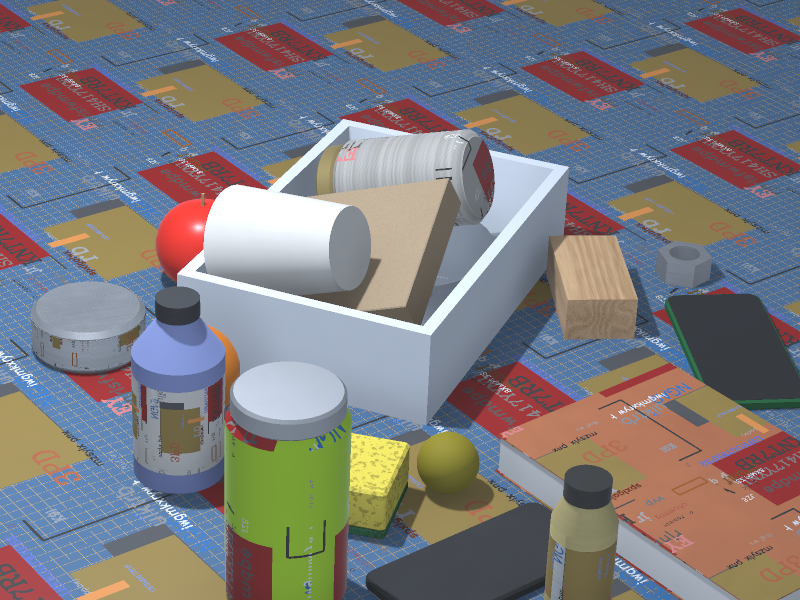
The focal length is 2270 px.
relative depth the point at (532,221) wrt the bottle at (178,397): 27 centimeters.
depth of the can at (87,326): 166 centimeters.
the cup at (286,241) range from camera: 163 centimeters.
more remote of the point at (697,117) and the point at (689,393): The point at (697,117).
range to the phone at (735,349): 172 centimeters.
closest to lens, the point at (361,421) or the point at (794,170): The point at (361,421).
